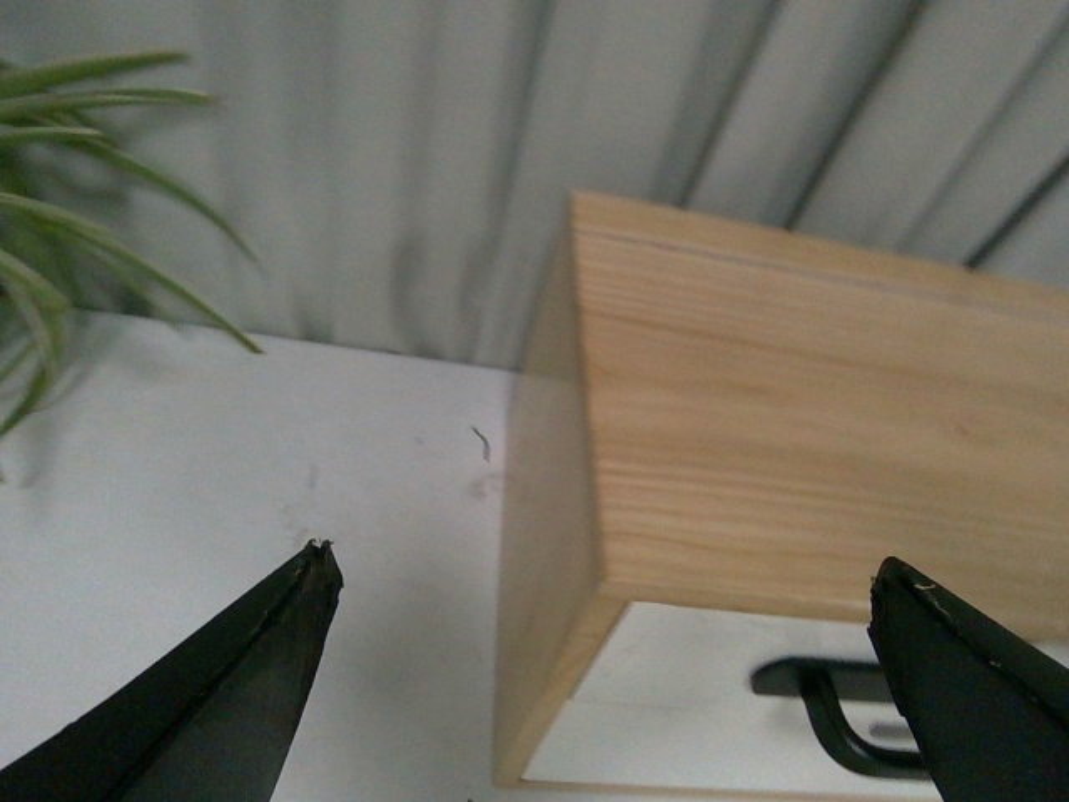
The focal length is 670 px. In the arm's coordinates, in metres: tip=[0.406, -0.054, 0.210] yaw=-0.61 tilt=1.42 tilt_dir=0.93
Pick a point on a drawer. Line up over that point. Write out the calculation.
Drawer: at (759, 410)
Spot straight below the gripper: (488, 782)
Error right in the image ≈ 0.106 m
Error up in the image ≈ 0.155 m
Image right, in the arm's axes = (cos(yaw), sin(yaw)) = (cos(-0.61), sin(-0.61)) = (0.820, -0.573)
Image up, in the arm's axes = (-sin(yaw), cos(yaw)) = (0.573, 0.820)
Move = error right * image right + error up * image up = 0.106 * (0.820, -0.573) + 0.155 * (0.573, 0.820) = (0.176, 0.066) m
Target = tip + move = (0.406, -0.054) + (0.176, 0.066) = (0.582, 0.012) m
Length of the move = sqrt(0.176^2 + 0.066^2) = 0.188 m
Lined up to begin with (within 0.02 m)? 0.188 >= 0.02, so no
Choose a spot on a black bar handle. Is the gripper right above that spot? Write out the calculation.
Black bar handle: at (804, 677)
Spot straight below the gripper: (488, 782)
Error right in the image ≈ 0.124 m
Error up in the image ≈ 0.065 m
Image right, in the arm's axes = (cos(yaw), sin(yaw)) = (cos(-0.61), sin(-0.61)) = (0.820, -0.573)
Image up, in the arm's axes = (-sin(yaw), cos(yaw)) = (0.573, 0.820)
Move = error right * image right + error up * image up = 0.124 * (0.820, -0.573) + 0.065 * (0.573, 0.820) = (0.139, -0.018) m
Target = tip + move = (0.406, -0.054) + (0.139, -0.018) = (0.545, -0.072) m
Length of the move = sqrt(0.139^2 + (-0.018)^2) = 0.140 m
Lined up (within 0.02 m)? 0.140 >= 0.02, so no
